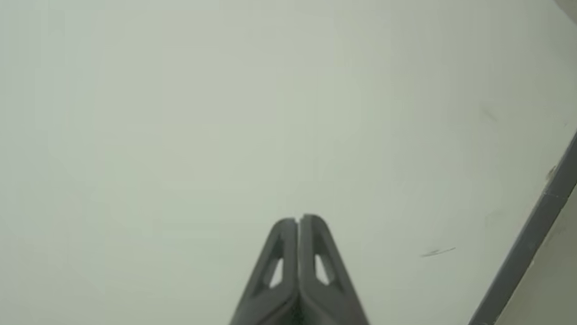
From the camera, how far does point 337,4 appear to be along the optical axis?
27.22 inches

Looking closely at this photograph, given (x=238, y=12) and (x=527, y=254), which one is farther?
(x=527, y=254)

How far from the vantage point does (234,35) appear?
0.697 meters

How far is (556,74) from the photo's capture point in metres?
0.739

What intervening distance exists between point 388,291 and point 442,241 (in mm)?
146

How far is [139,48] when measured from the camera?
0.696 metres

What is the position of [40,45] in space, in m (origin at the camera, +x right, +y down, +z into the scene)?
(-0.374, -0.173, 0.692)

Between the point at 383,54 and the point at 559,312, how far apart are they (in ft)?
1.678

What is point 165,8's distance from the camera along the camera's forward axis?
0.680 meters

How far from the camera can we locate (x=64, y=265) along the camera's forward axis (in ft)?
2.718

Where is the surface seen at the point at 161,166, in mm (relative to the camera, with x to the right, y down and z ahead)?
(-218, 8, 763)

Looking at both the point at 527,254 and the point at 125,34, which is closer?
the point at 125,34

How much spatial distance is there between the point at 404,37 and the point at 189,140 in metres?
0.372

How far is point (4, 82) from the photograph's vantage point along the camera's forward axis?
710mm

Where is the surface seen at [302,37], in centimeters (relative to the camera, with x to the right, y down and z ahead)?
(2.1, -18.2, 70.3)

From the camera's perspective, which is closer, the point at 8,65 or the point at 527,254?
the point at 8,65

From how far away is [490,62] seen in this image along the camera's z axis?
0.728m

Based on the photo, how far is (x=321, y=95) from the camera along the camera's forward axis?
73.3cm

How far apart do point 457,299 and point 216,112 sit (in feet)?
1.979

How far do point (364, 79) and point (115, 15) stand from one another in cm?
38.1

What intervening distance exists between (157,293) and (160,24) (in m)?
0.498
